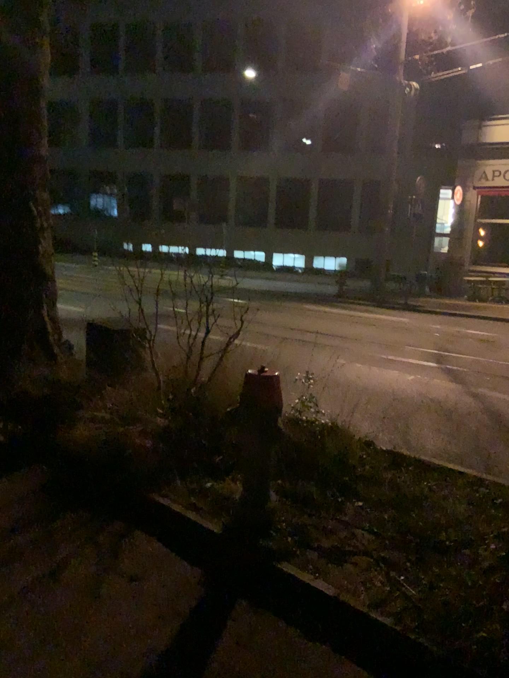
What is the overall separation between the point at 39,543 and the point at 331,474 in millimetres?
1606

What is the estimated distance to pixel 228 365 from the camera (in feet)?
13.3

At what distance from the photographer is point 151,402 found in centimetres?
394

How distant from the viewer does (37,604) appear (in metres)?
2.29

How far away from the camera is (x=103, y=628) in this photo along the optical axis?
2164 mm

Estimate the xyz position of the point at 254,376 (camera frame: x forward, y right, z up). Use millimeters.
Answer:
(2703, 5, -213)

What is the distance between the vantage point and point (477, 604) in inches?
83.1

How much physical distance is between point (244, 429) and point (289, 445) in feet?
2.68

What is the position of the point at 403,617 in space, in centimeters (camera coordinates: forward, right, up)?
(216, 57, -109)

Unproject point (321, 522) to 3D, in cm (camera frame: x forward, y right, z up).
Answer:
(282, 34, -95)

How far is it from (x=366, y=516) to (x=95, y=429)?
5.77 ft

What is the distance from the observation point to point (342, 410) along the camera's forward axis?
12.5 feet

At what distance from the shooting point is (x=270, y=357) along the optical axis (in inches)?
162

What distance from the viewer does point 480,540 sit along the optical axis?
2373 millimetres

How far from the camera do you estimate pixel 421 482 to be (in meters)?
3.20
